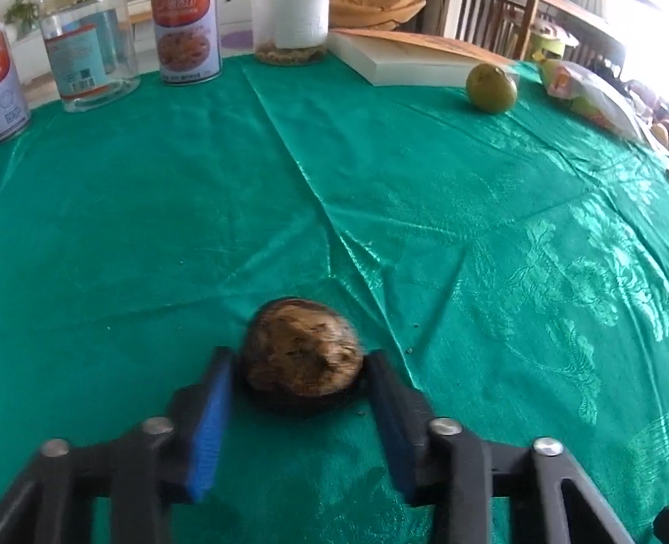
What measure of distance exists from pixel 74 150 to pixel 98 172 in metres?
0.052

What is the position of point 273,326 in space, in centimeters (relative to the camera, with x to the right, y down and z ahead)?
(-1.9, 1.7, 11.1)

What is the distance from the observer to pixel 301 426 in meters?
0.112

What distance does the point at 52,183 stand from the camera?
0.180 m

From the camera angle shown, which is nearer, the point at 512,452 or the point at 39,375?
the point at 512,452

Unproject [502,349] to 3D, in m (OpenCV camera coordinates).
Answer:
(0.072, 0.033, 0.138)

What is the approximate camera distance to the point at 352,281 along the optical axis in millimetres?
153

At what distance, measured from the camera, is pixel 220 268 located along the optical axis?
150mm

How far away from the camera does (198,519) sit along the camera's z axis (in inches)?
3.43

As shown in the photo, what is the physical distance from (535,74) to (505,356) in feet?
1.692

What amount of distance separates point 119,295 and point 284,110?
183mm

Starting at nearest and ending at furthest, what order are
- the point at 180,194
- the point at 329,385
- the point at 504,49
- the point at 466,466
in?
1. the point at 466,466
2. the point at 329,385
3. the point at 180,194
4. the point at 504,49

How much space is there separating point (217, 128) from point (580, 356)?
0.260 meters

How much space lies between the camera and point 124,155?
20.1cm

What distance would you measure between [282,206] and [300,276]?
4.6 centimetres

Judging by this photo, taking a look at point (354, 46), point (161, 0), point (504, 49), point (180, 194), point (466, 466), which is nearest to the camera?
point (466, 466)

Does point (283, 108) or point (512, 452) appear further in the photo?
point (283, 108)

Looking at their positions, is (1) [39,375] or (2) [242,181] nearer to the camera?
(1) [39,375]

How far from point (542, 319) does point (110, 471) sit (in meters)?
0.176

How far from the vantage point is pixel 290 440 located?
109mm

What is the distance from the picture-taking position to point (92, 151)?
204mm

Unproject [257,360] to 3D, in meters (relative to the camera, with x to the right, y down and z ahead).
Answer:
(-0.024, 0.028, 0.108)

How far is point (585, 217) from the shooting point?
8.13 inches
